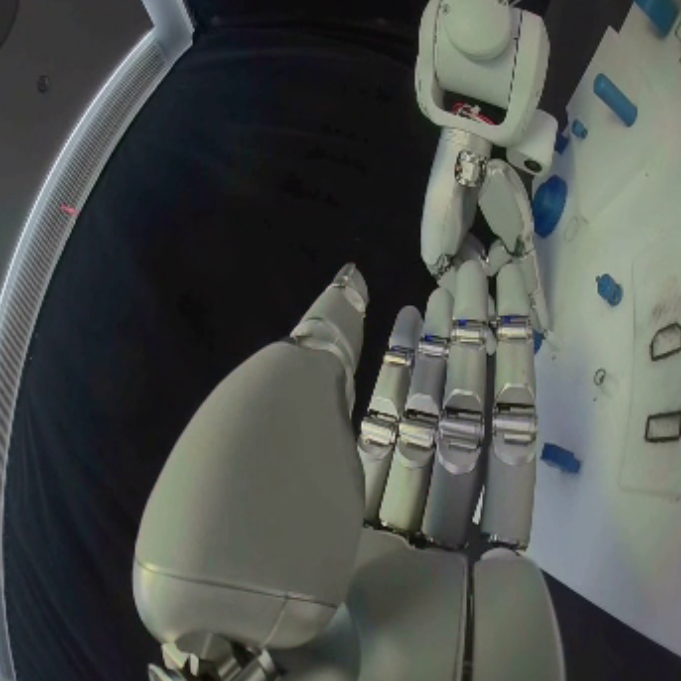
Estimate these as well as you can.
### Work out which of the point at <312, 280> and the point at <255, 106> is closer to the camera.
A) the point at <312, 280>
B) the point at <255, 106>
A

### Checking: how far is the point at <136, 415> from my camera right now?
A) 31 cm
B) 62 cm
C) 22 cm
D) 44 cm
B

### Estimate how far from the lens the point at <100, 239> is.
A) 81 cm
B) 54 cm
A

